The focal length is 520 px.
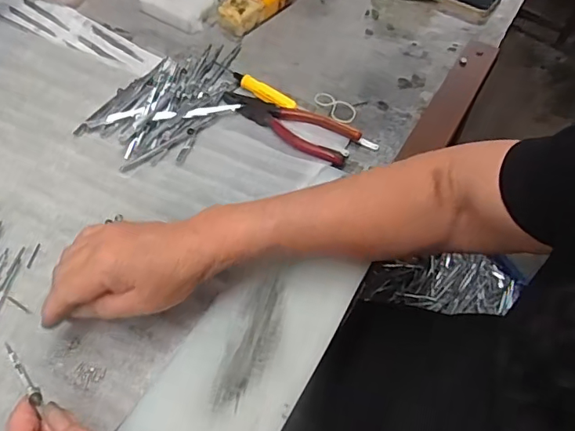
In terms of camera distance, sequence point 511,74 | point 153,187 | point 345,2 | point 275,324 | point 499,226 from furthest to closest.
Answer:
point 511,74
point 345,2
point 153,187
point 275,324
point 499,226

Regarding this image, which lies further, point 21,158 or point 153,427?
point 21,158

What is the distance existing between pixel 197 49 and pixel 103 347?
36.5 cm

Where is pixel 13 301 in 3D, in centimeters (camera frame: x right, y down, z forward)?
(-21.3, 6.6, 40.7)

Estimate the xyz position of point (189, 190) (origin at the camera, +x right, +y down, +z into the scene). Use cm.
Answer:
(-9.0, -2.3, 47.6)

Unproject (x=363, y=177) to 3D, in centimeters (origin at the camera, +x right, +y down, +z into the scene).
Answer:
(5.7, -2.8, 38.1)

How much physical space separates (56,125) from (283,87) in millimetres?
237

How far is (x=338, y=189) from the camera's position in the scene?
37.9 cm

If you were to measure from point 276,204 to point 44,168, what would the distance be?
0.818ft

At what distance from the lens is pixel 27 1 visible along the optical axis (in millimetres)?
629

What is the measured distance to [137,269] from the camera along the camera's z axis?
0.339 meters

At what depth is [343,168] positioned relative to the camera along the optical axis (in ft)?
1.640

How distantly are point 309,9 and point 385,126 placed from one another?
22.0cm

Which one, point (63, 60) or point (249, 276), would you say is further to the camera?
point (63, 60)

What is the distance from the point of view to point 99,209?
46.2 centimetres

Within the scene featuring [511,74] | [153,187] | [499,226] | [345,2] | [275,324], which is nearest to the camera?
[499,226]

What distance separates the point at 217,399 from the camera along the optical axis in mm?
365

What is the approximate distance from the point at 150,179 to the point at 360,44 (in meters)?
0.311

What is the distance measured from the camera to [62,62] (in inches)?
22.52

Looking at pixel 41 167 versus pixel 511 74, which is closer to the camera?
pixel 41 167

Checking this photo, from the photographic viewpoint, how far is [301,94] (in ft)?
1.834

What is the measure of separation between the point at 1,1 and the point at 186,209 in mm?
401

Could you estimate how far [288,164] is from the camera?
1.616 feet
